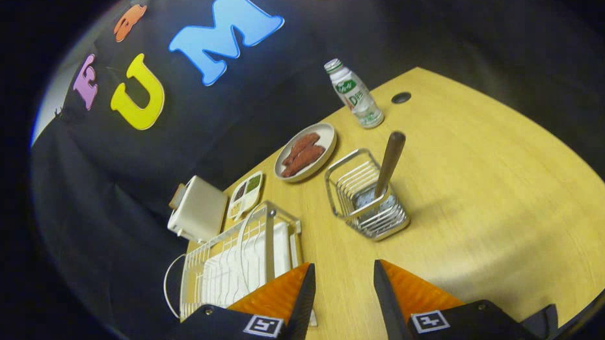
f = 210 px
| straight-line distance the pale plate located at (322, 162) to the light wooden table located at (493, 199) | 0.35 m. |
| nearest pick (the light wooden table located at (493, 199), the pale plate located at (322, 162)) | The light wooden table. |
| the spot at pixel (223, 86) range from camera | 0.62 m. |
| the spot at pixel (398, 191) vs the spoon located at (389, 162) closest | The spoon located at (389, 162). |
